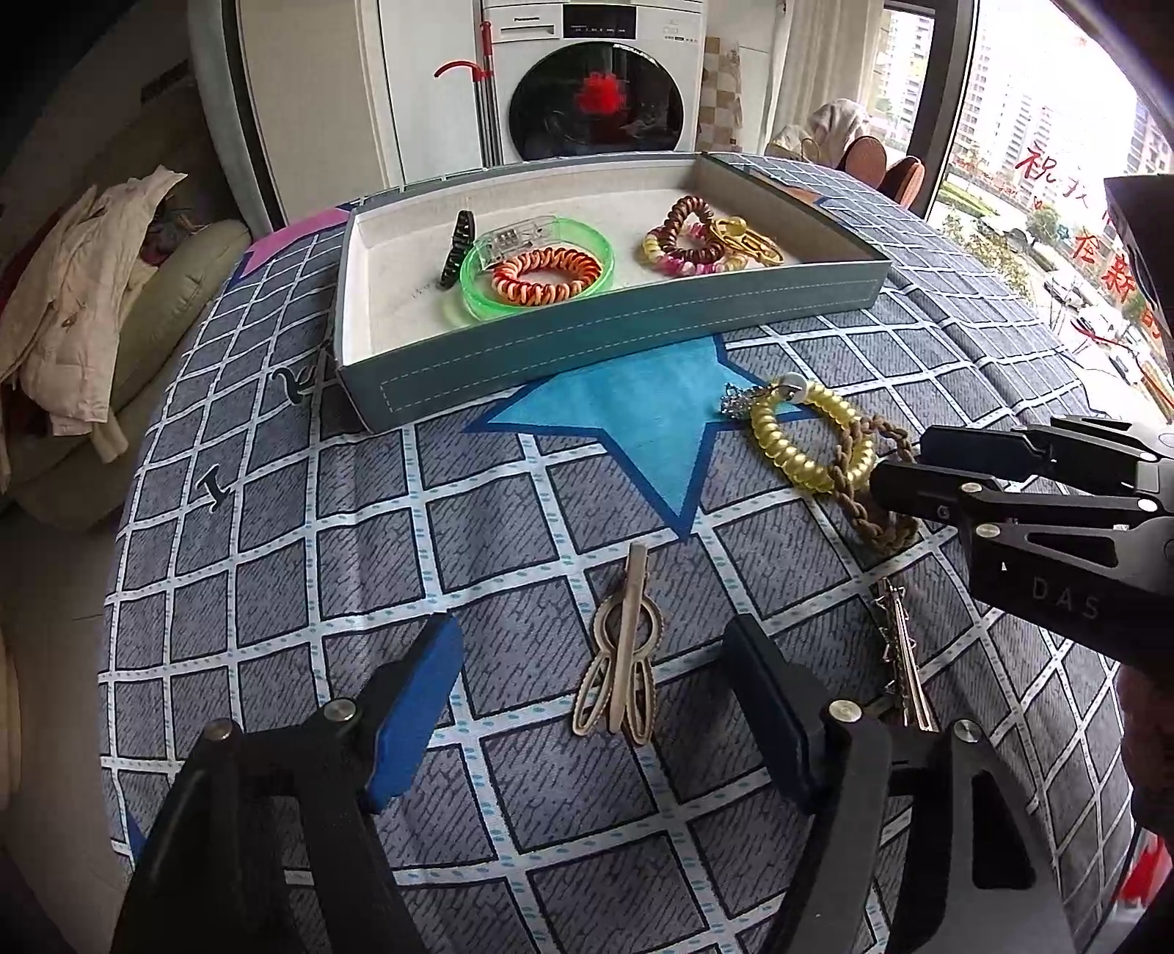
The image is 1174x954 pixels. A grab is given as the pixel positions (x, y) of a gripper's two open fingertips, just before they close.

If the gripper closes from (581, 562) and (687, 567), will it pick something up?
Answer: Yes

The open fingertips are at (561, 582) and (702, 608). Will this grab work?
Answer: Yes

